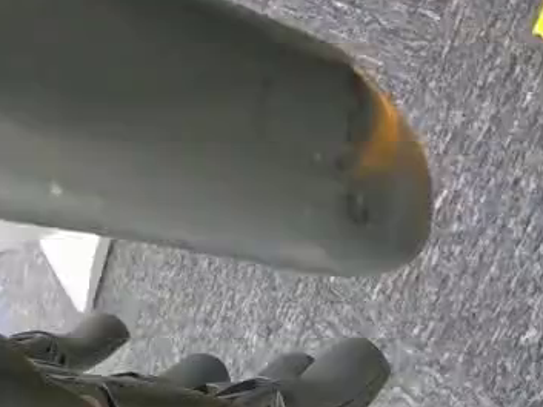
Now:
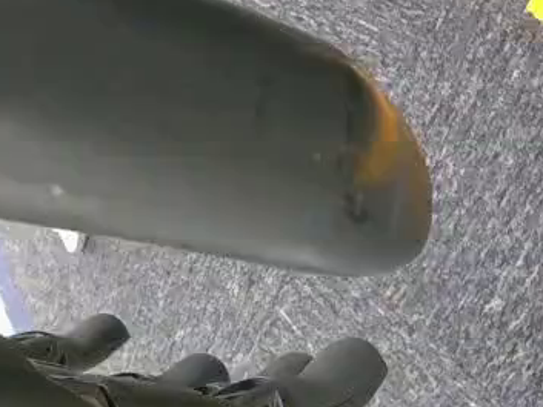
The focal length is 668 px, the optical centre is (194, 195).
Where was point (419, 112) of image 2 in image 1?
[432, 143]
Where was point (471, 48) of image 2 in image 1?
[480, 74]
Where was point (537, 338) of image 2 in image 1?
out of view
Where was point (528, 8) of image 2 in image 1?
[535, 30]
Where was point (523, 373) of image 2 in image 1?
out of view
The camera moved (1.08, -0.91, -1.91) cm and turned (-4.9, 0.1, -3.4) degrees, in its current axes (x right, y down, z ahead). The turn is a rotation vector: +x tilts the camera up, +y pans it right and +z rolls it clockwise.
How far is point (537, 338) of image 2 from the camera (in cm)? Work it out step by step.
Same point in image 1: out of view, so can't triangulate
Depth by eye ≈ 55.3 cm
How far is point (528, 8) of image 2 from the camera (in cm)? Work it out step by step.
Same point in image 1: (535, 30)
Lens distortion: small
Without the rotation = (535, 30) rotated by (4.9, -0.1, 3.4) degrees = (553, -11)
Parallax in x = 553 - 528 = 25 px
Pixels from centre = 553 - 194 = 359 px
Depth = (focal length * move right - pixels from centre * move ahead) / parallax = (668 * 1.08 - 359 * (-1.91)) / 25 = (721.44 - (-685.69)) / 25 = 1407.13 / 25 = 56.3 cm
